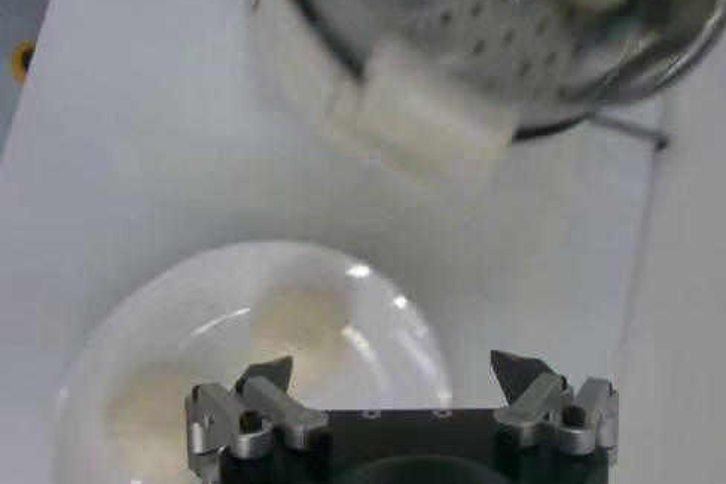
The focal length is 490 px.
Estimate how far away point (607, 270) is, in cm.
50.7
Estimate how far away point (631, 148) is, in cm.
51.9
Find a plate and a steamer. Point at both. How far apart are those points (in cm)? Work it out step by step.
Plate: at (103, 356), depth ≈ 34.6 cm
Steamer: at (488, 43), depth ≈ 31.4 cm
Difference across the image ≈ 33.5 cm
Depth difference = 34.6 − 31.4 = 3.2 cm
Straight-line distance = √(difference across the image² + depth difference²) = √(33.5² + 3.2²) = 33.7 cm
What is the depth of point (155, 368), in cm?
36.6
